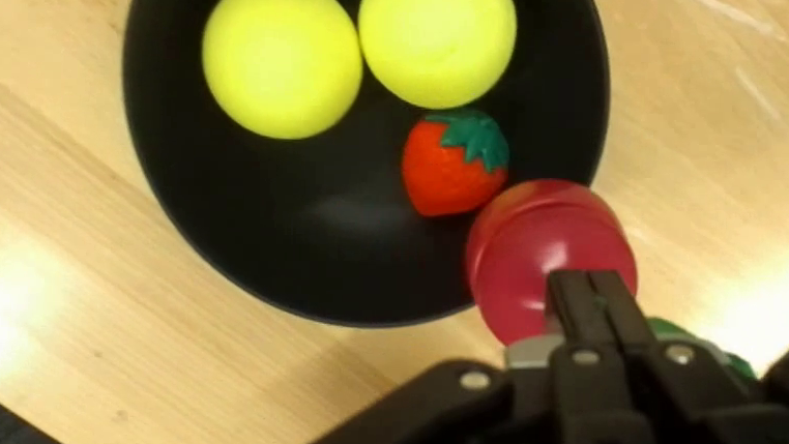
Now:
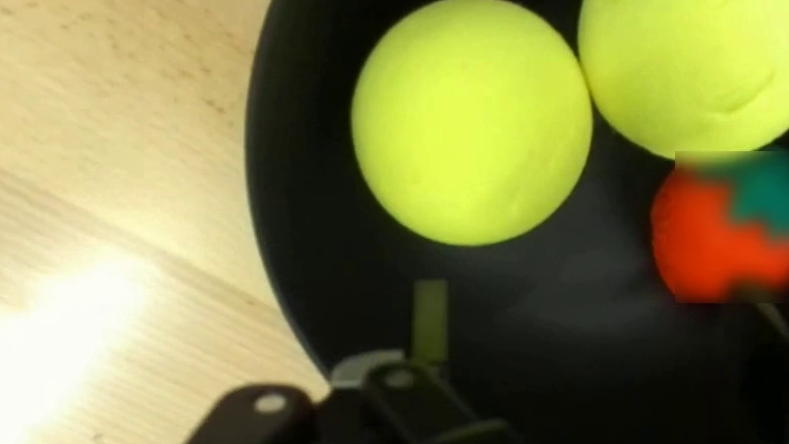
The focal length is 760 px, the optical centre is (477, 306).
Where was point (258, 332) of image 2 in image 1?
[112, 200]
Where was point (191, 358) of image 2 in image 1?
[59, 209]
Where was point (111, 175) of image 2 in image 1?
[29, 62]
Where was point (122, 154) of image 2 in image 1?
[40, 49]
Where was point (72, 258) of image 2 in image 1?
out of view
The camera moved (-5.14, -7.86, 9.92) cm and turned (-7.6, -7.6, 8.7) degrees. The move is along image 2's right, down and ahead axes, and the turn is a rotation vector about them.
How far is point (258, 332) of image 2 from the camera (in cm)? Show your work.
Match in image 1: (112, 200)
Lens distortion: small
Without the rotation = (112, 200) rotated by (7.6, 7.6, -8.7) degrees = (204, 152)
Shift in y = 152 - 332 = -180 px
Pixels from centre = 152 - 306 = -154 px
Depth = (focal length · move down - pixels from centre · move ahead) / shift = (760 · (-7.86) - (-154) · 9.92) / (-180) = (-5973.6 - (-1527.68)) / (-180) = -4445.92 / (-180) = 24.7 cm
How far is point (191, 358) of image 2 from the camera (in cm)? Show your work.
Match in image 1: (59, 209)
Lens distortion: small
Without the rotation = (59, 209) rotated by (7.6, 7.6, -8.7) degrees = (158, 169)
Shift in y = 169 - 358 = -189 px
Pixels from centre = 169 - 306 = -137 px
Depth = (focal length · move down - pixels from centre · move ahead) / shift = (760 · (-7.86) - (-137) · 9.92) / (-189) = (-5973.6 - (-1359.04)) / (-189) = -4614.56 / (-189) = 24.4 cm
